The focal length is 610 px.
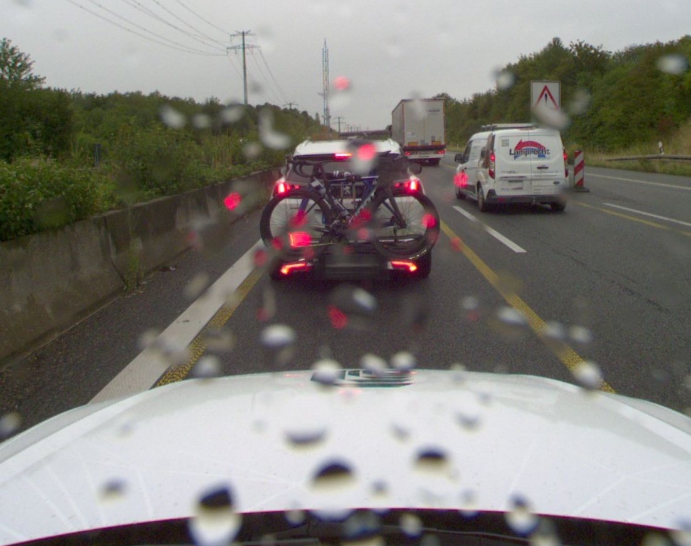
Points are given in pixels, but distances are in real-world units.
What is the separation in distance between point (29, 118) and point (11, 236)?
4458 centimetres

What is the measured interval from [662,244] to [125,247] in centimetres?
714

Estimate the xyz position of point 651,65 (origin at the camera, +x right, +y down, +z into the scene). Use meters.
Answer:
(20.39, -13.55, 38.29)

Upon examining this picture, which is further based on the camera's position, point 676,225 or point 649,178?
point 649,178

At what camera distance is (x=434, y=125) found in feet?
115

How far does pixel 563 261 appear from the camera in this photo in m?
7.64

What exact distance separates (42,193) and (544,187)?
9.50 meters

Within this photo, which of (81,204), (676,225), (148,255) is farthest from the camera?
(676,225)

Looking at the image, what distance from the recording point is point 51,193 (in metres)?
5.39

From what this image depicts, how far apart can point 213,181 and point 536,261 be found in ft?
19.6

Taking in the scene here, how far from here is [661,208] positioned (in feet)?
42.0

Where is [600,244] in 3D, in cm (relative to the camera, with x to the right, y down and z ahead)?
(364, -44, 875)

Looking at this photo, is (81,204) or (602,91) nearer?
(81,204)

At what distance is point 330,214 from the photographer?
5645 mm

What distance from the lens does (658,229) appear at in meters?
10.2

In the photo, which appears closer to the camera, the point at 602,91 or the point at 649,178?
the point at 649,178

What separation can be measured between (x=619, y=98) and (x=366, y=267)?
41058 millimetres

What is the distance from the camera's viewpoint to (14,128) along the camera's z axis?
41374mm

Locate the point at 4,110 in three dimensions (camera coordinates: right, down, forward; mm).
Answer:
(-22926, -10778, 39792)

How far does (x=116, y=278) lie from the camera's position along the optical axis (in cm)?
641

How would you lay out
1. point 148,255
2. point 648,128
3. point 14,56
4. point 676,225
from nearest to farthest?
1. point 148,255
2. point 676,225
3. point 648,128
4. point 14,56

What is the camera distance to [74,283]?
5716 mm

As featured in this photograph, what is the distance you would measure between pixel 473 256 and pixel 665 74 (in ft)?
119
